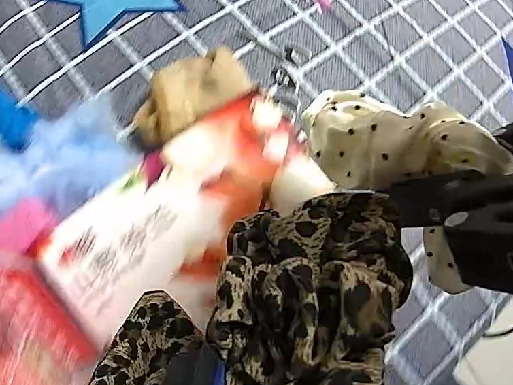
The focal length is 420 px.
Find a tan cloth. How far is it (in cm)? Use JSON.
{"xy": [191, 88], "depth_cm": 24.1}
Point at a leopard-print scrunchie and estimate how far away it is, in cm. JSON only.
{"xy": [312, 287], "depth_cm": 8.5}
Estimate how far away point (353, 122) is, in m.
0.151
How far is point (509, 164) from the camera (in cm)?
12.7
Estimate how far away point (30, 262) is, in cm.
18.7
